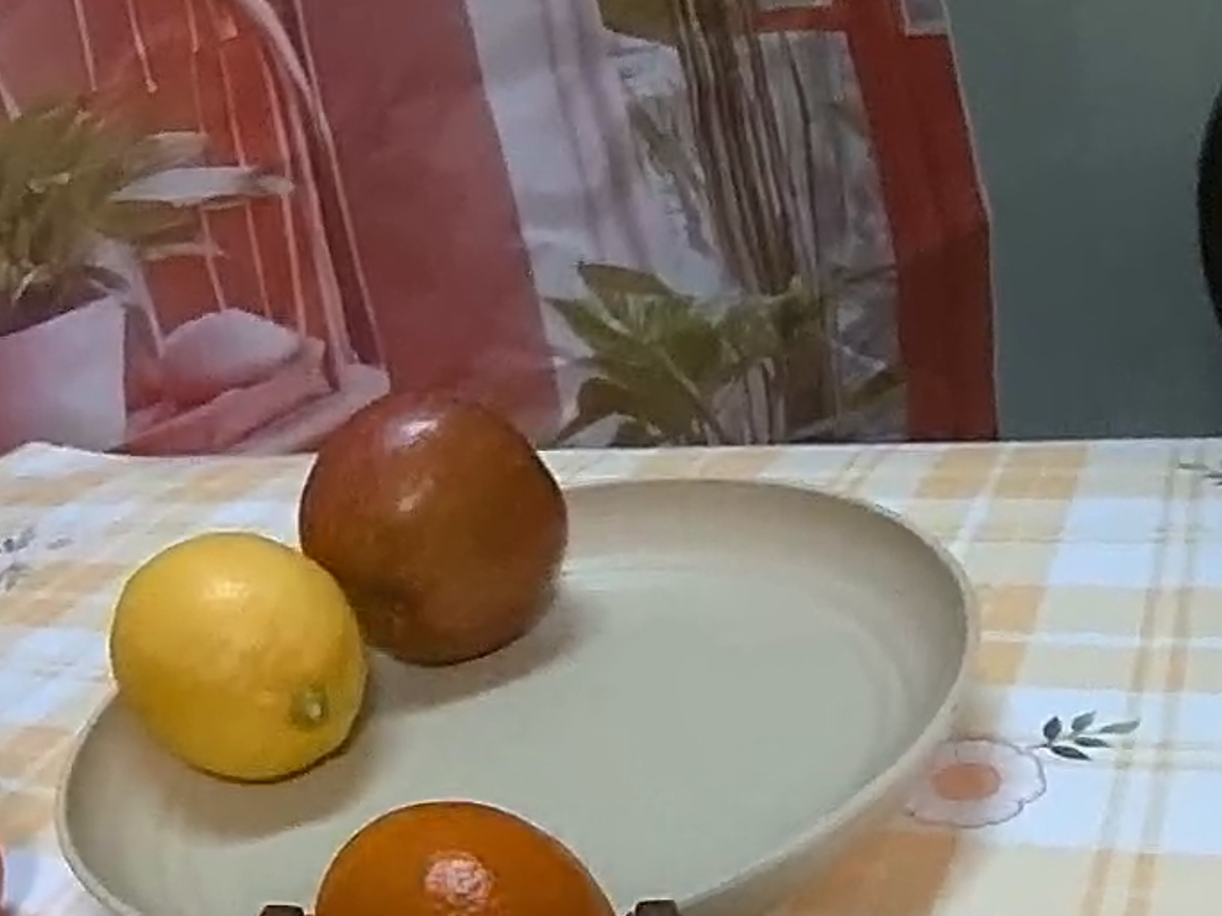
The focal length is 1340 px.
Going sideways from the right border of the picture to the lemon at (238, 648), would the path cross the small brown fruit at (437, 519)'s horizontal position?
yes
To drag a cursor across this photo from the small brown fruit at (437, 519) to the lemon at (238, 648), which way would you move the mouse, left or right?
left
